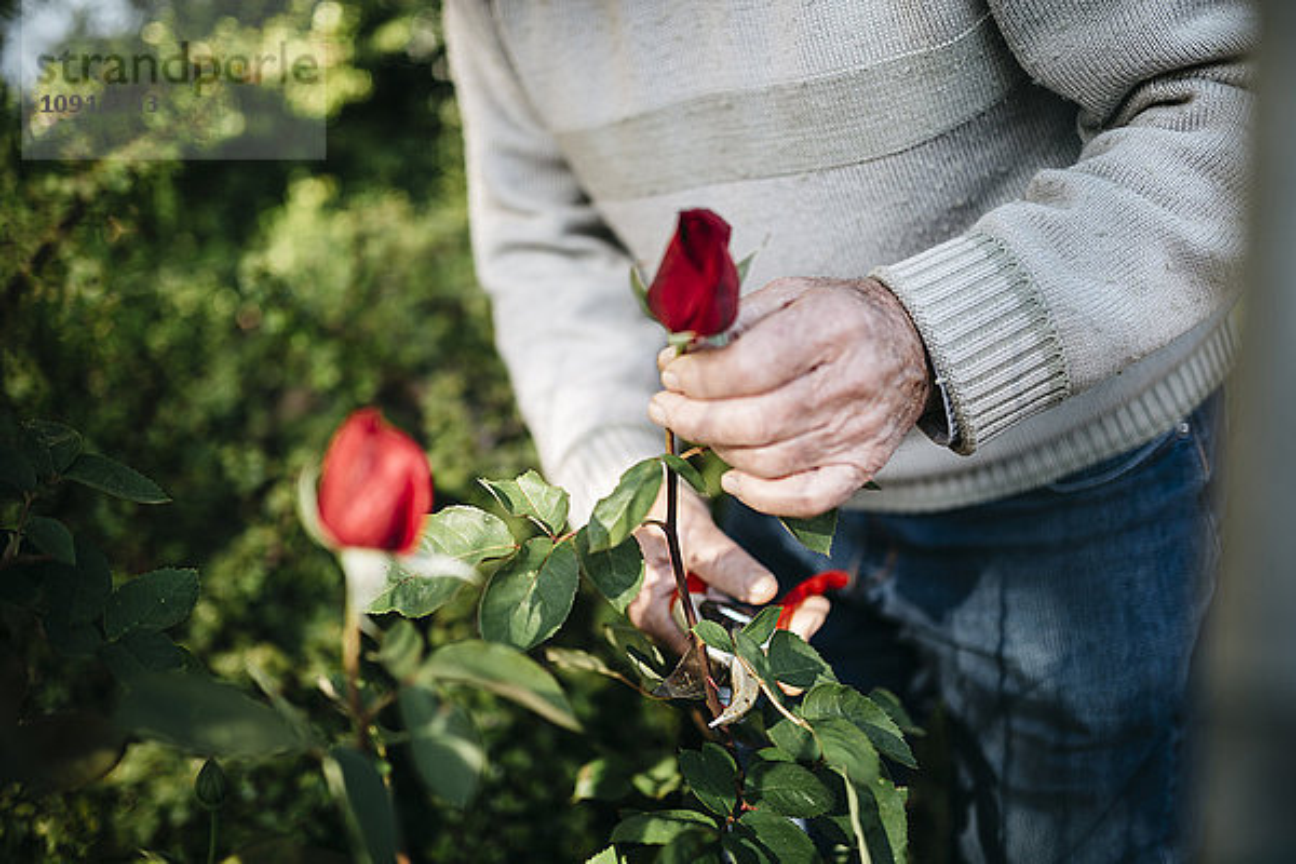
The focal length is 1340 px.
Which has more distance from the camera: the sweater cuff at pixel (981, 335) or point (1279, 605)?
The sweater cuff at pixel (981, 335).
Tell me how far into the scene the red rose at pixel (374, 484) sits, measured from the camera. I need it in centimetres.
42.5 cm.
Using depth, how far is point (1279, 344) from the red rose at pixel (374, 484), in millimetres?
263 mm.
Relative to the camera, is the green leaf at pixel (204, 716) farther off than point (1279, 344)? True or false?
True.
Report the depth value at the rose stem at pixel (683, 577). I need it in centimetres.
56.9 cm.
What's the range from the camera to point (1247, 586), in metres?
0.336 m.
